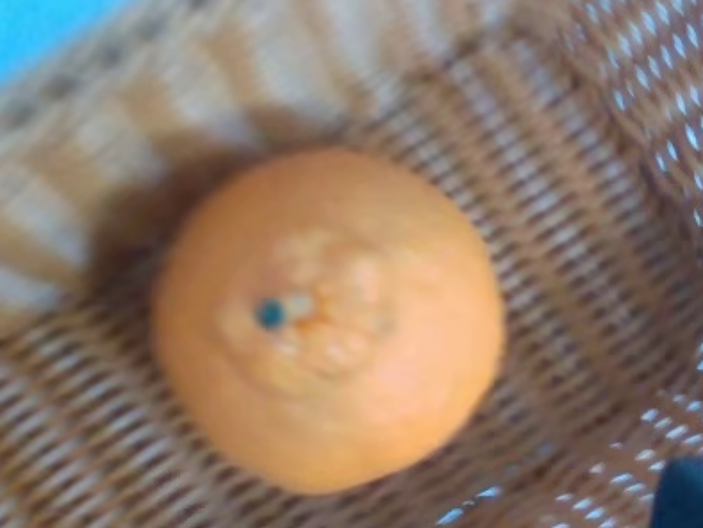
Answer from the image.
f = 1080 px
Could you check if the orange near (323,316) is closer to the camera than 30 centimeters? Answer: Yes
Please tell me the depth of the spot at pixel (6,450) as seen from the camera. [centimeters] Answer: 30.8 centimeters
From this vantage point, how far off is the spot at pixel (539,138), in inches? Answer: 12.9 inches
